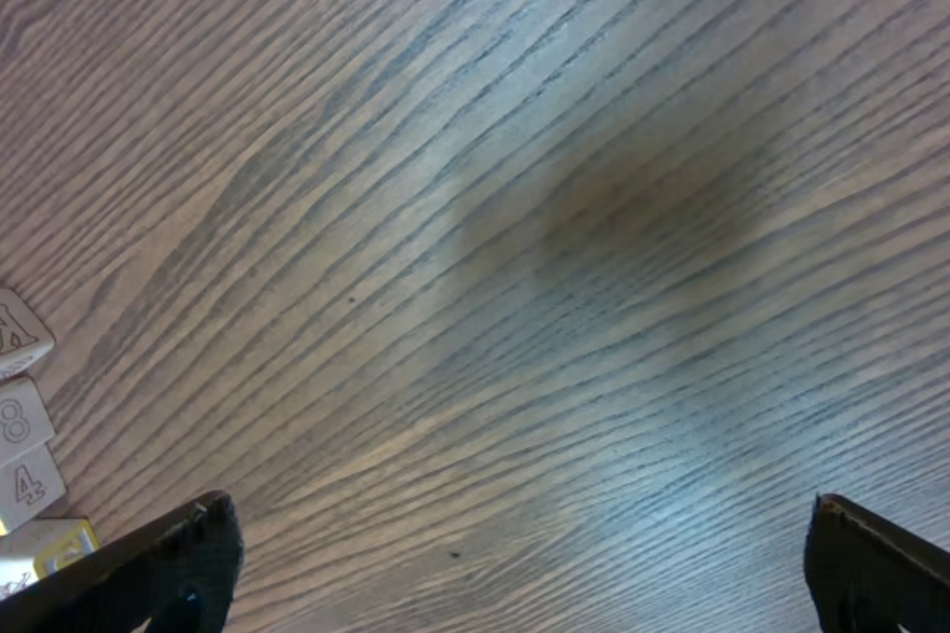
[INFO] the cream cube located at [0, 339] lateral displacement relative to the gripper: left by 20.8 centimetres
[INFO] the cream cube located at [0, 339] approach depth from the fingertips: 13.3 centimetres
[INFO] the pale wooden block located at [0, 500] separation from fingertips: 27.3 centimetres
